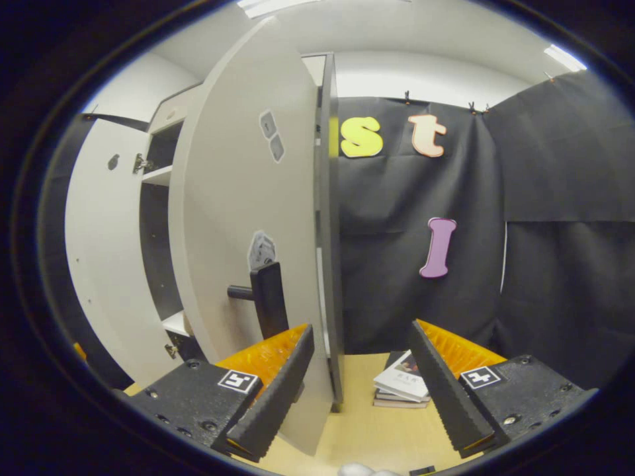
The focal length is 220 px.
[request] Find the depth of the surface at (356, 147). Roughly is fine.
[reply] 0.86 metres.
[request] What's the camera depth reading for the surface at (359, 133)? Roughly is fine.
[reply] 0.86 metres.
[request] Tell me which of the surface at (421, 306) and the surface at (321, 293) sits nearer to the lens.
[reply] The surface at (321, 293).
